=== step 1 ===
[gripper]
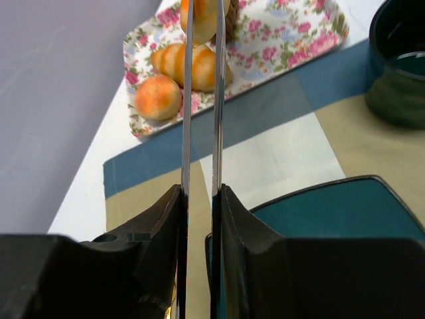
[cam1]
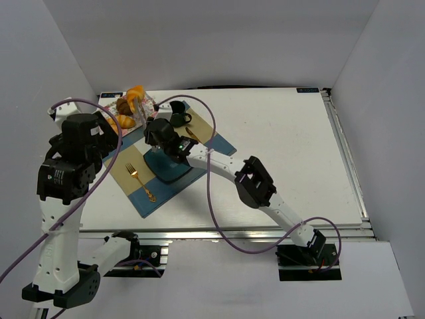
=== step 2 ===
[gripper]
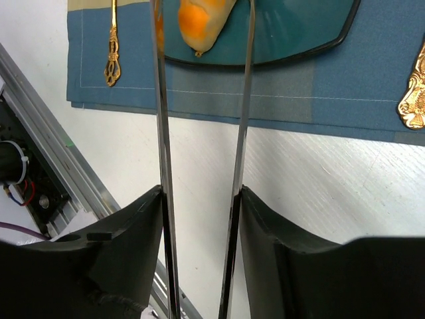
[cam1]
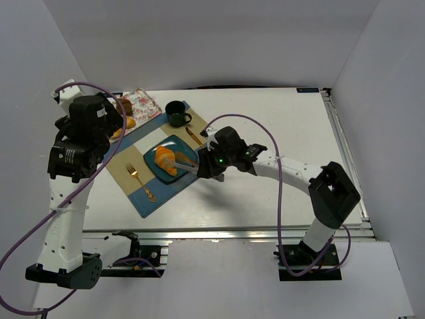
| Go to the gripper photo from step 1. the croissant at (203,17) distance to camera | 7.6 inches. |
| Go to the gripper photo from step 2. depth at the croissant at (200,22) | 8.3 inches. |
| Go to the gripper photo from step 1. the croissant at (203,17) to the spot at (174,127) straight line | 6.7 inches. |
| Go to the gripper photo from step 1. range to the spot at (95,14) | 15.9 inches. |
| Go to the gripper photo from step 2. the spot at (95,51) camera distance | 12.3 inches. |
